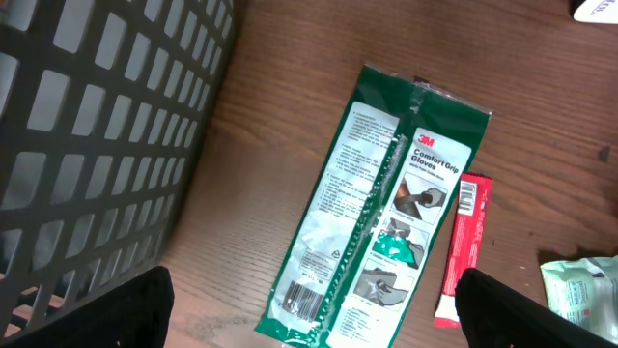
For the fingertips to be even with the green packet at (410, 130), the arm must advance 9 in.
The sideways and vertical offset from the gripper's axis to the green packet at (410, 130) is 4 in right and 1 in down.
